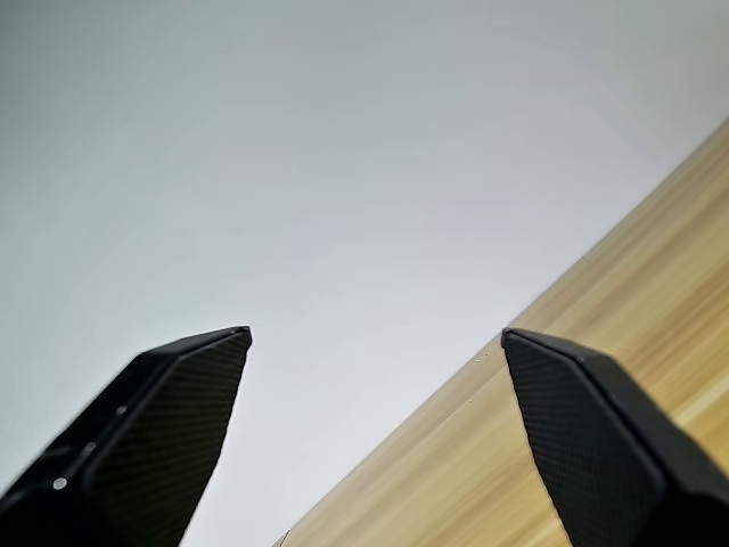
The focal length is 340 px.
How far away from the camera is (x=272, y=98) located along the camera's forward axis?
52.0cm

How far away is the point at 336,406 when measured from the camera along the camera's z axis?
58.6 centimetres

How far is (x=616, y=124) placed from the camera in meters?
0.502

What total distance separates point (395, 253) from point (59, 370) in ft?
2.006

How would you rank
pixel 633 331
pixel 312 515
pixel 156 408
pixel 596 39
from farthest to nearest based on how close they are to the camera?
pixel 312 515 → pixel 596 39 → pixel 633 331 → pixel 156 408

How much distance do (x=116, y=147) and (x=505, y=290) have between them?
25.23 inches

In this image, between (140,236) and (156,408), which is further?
(140,236)

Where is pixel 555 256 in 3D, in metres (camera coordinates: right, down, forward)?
(0.286, -0.060, 0.529)

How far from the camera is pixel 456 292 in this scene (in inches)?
21.52

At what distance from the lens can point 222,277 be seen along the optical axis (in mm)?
569

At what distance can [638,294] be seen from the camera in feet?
1.369

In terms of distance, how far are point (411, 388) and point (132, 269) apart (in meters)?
0.502

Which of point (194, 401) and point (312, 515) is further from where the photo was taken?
point (312, 515)

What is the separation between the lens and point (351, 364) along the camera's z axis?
57.3 cm

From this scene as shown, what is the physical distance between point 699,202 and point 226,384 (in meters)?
0.601

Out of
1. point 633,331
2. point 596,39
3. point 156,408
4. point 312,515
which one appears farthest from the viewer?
point 312,515

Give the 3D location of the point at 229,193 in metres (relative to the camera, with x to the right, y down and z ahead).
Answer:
(-0.220, -0.163, 0.546)

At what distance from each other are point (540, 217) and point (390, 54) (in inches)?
12.91

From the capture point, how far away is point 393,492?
1.686ft

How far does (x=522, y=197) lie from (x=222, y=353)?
539 millimetres

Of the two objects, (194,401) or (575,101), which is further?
(575,101)

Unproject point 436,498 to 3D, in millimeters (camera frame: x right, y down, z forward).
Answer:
(86, 256, 437)

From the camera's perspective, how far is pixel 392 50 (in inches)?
19.84
